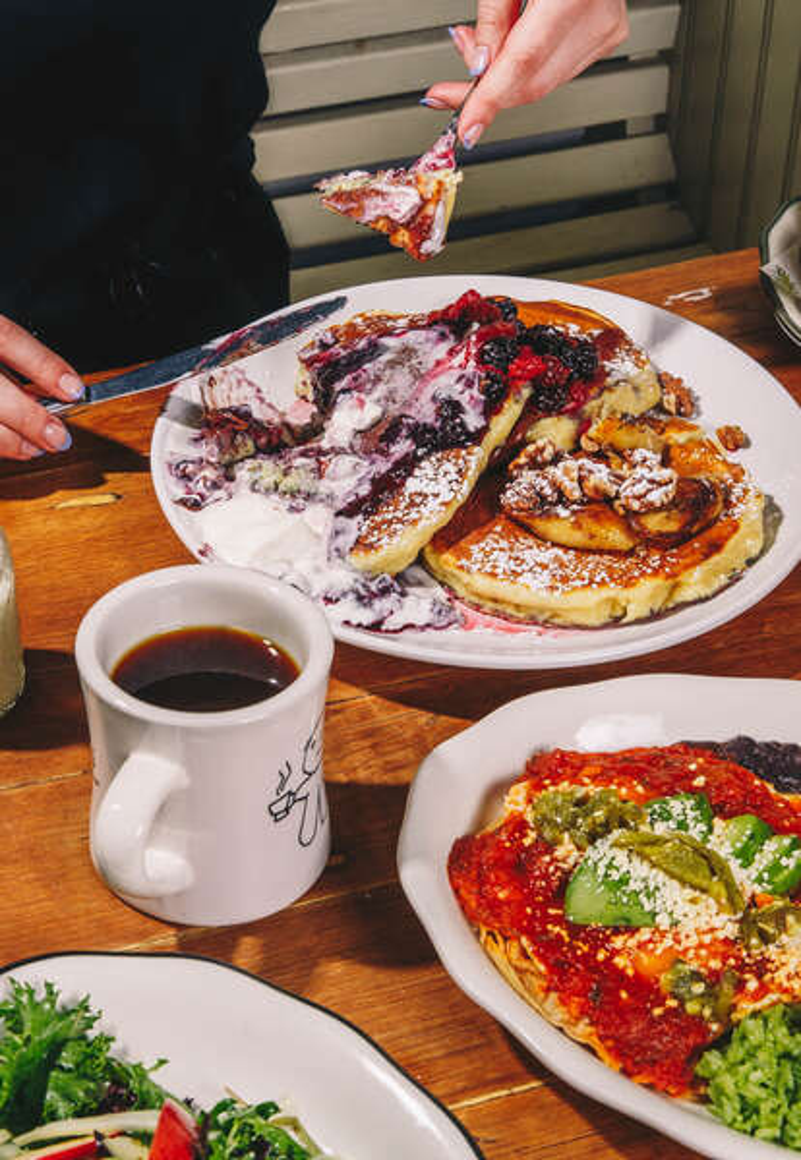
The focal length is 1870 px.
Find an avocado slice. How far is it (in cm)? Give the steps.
Position in the image: (604, 899)
Edges: (567, 884), (654, 921)
Apparent size = sqrt((654 - 567)^2 + (921 - 884)^2) = 95 px
True size ≈ 3.0 cm
Distance = focal length * true size / apparent size = 1870 * 3.0 / 95 = 59.1 cm
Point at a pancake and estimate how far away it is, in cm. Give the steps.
Position in the image: (598, 575)
Edges: (440, 579), (761, 521)
Apparent size = sqrt((761 - 440)^2 + (579 - 521)^2) = 326 px
True size ≈ 13.3 cm
Distance = focal length * true size / apparent size = 1870 * 13.3 / 326 = 76.3 cm
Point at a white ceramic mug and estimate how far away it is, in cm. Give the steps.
Position in the image: (207, 766)
Edges: (196, 565), (215, 925)
Apparent size = sqrt((215 - 196)^2 + (925 - 565)^2) = 361 px
True size ≈ 11.7 cm
Distance = focal length * true size / apparent size = 1870 * 11.7 / 361 = 60.6 cm
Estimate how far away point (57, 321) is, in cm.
101.7
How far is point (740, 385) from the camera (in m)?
0.87
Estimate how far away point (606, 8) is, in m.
0.88
